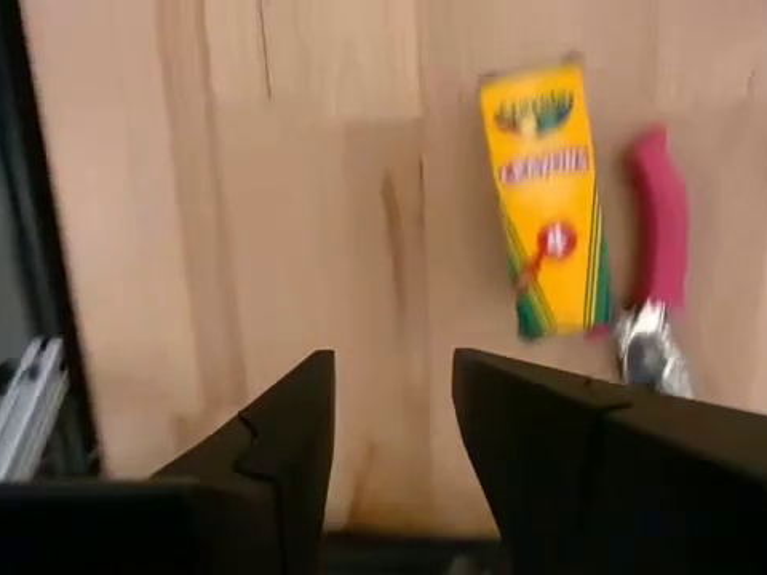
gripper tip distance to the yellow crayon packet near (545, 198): 11.5 cm
